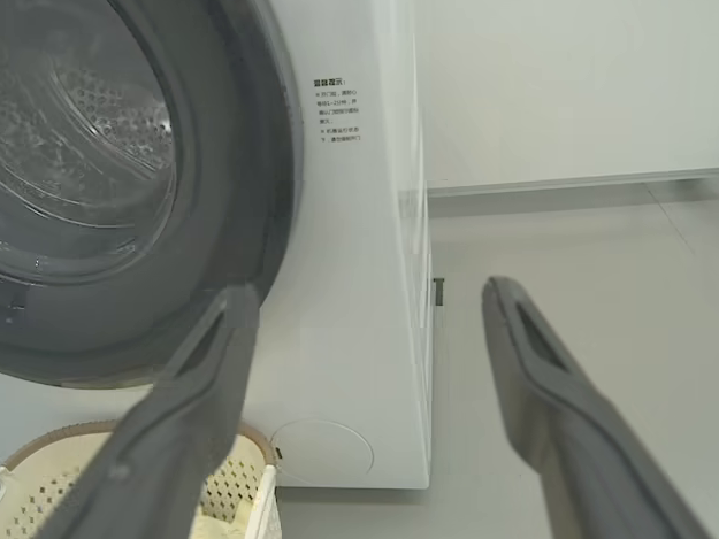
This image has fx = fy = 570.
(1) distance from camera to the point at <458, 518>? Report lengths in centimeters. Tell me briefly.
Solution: The camera sees the point at <458, 518> at a depth of 61.6 centimeters.
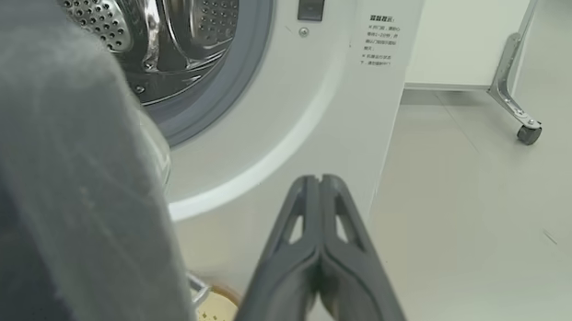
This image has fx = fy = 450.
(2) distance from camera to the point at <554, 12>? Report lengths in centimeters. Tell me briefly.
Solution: The camera sees the point at <554, 12> at a depth of 215.7 centimeters.
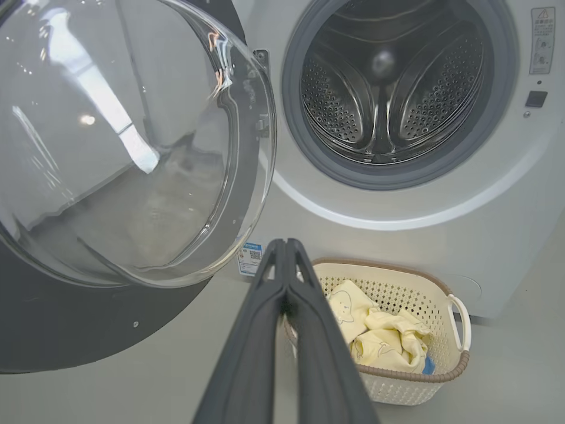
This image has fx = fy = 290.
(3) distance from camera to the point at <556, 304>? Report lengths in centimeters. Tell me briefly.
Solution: The camera sees the point at <556, 304> at a depth of 64.3 centimeters.
